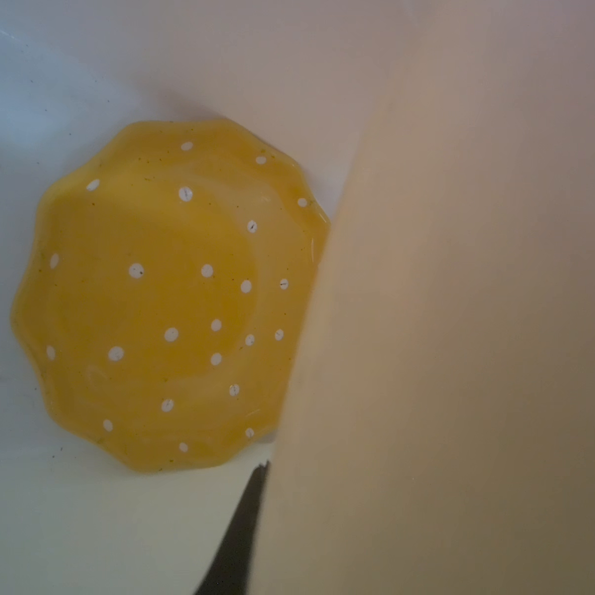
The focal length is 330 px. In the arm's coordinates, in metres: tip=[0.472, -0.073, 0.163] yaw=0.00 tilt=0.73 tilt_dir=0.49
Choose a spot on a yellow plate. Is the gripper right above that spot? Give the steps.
Yellow plate: pixel (159, 306)
Going straight down, the gripper lands at: (151, 356)
Offset right in the image ≈ 0.006 m
Offset up in the image ≈ 0.027 m
Image right, in the arm's axes = (cos(yaw), sin(yaw)) = (cos(0.00), sin(0.00)) = (1.000, 0.000)
Image up, in the arm's axes = (-sin(yaw), cos(yaw)) = (0.000, 1.000)
Move = offset right × image right + offset up × image up = 0.006 × (1.000, 0.000) + 0.027 × (0.000, 1.000) = (0.006, 0.027) m
New position = tip + move = (0.472, -0.073) + (0.006, 0.027) = (0.478, -0.046) m
Distance to move = √(0.006² + 0.027²) = 0.028 m
Lined up (within 0.02 m)? 0.028 ≥ 0.02, so no
